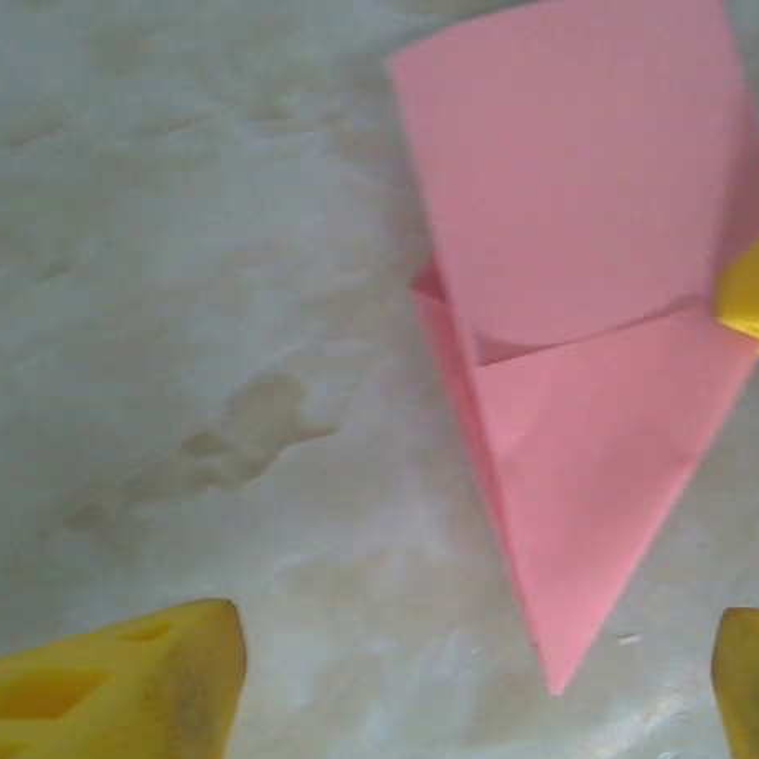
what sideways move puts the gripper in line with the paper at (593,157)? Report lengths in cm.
Right: 3.3 centimeters.
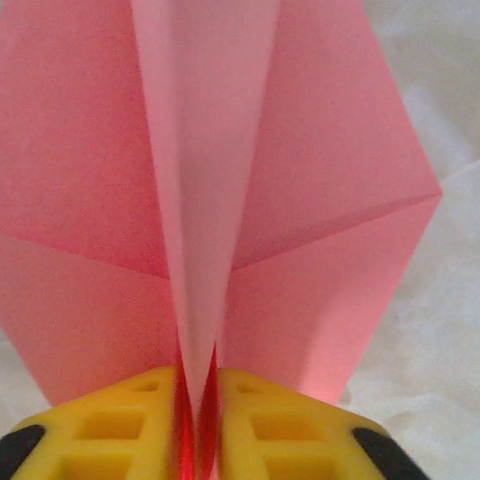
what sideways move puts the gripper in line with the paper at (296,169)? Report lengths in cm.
Right: 2.1 centimeters.
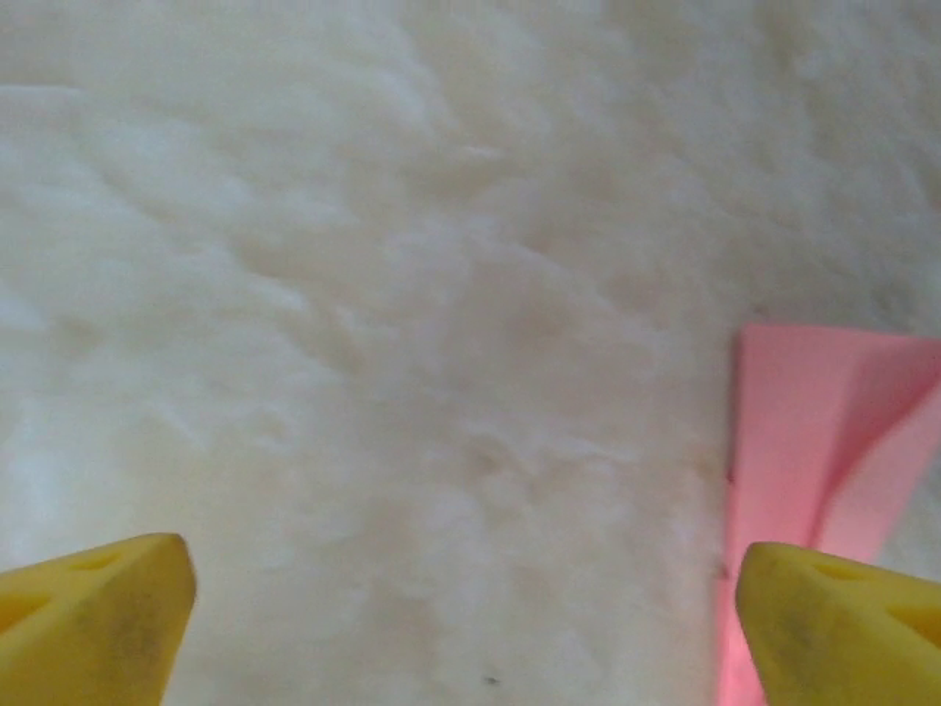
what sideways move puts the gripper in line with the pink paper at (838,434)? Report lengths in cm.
Right: 14.8 centimeters.
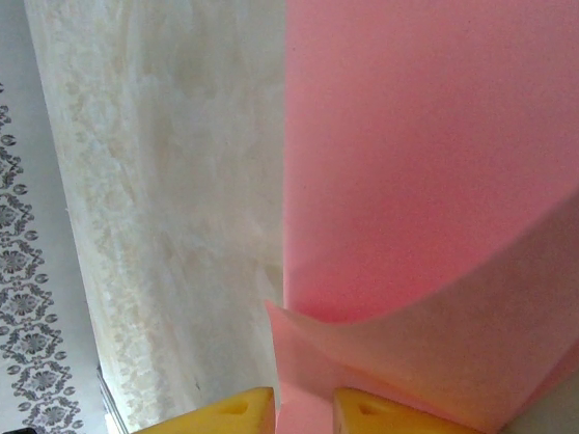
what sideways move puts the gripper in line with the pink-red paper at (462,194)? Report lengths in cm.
Right: 2.3 centimeters.
